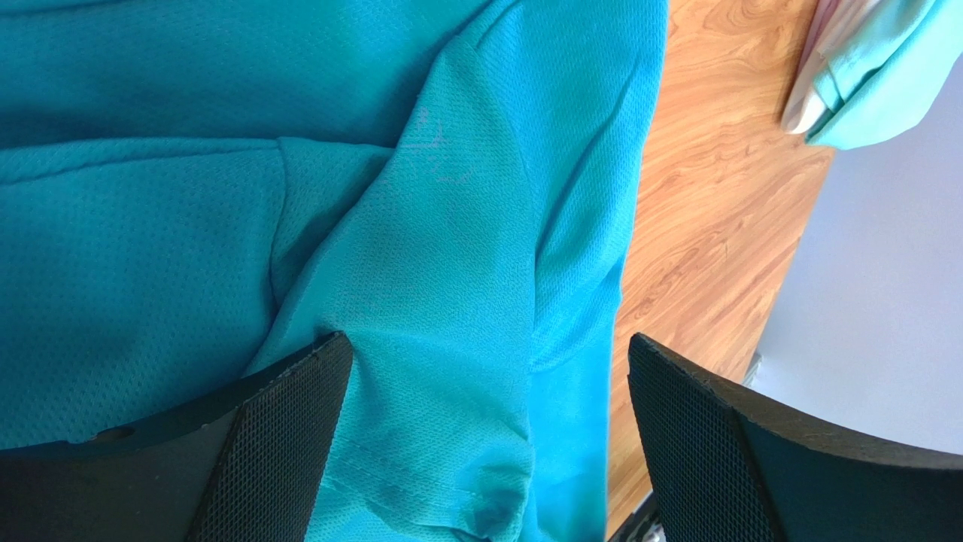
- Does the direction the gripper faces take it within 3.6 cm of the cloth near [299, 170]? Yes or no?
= No
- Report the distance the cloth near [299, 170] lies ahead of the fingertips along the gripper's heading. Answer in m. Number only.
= 0.013
